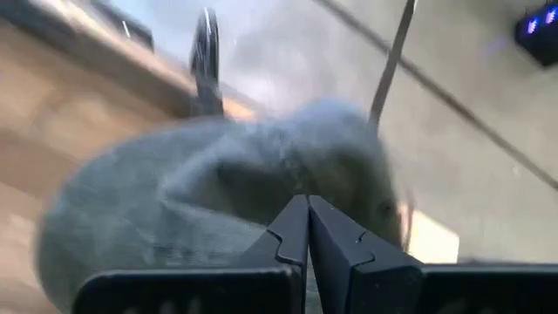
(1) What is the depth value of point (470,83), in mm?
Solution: 1783
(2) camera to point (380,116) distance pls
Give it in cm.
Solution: 137.4
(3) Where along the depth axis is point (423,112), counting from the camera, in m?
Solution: 1.515
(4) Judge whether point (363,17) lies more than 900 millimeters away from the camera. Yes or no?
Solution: Yes.
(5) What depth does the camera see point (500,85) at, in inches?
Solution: 76.5
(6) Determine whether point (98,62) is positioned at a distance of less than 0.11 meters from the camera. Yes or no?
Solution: No.
